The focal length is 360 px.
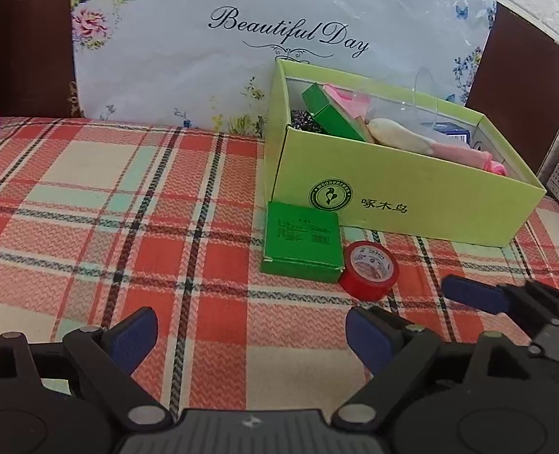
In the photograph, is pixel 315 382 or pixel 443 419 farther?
pixel 315 382

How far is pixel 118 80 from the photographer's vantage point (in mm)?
353

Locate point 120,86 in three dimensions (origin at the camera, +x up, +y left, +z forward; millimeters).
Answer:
(163, 181, 359)

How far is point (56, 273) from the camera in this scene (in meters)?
0.215

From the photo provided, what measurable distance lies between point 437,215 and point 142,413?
0.306 m

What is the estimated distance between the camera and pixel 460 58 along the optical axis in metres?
0.356

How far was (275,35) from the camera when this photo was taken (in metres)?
0.337

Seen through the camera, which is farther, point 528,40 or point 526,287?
point 528,40

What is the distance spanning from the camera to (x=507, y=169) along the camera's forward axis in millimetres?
347

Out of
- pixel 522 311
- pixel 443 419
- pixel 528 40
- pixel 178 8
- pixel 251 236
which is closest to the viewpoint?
pixel 443 419

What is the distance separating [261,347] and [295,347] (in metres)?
0.022

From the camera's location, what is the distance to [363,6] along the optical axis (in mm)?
318

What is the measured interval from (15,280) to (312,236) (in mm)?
224

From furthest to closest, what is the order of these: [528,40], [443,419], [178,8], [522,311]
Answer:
[528,40], [178,8], [522,311], [443,419]

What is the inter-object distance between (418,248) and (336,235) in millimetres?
95

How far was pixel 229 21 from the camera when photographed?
12.68 inches

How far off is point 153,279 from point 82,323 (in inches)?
2.34

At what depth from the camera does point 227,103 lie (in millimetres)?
389

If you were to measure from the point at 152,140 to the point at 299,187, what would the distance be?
0.180 meters

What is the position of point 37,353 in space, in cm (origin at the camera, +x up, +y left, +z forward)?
(-3.6, 6.6, 7.8)

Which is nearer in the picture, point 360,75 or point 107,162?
point 107,162

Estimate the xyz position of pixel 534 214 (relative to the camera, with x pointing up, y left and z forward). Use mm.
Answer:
(17, -368, 416)

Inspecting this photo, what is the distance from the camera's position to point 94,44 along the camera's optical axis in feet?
1.038
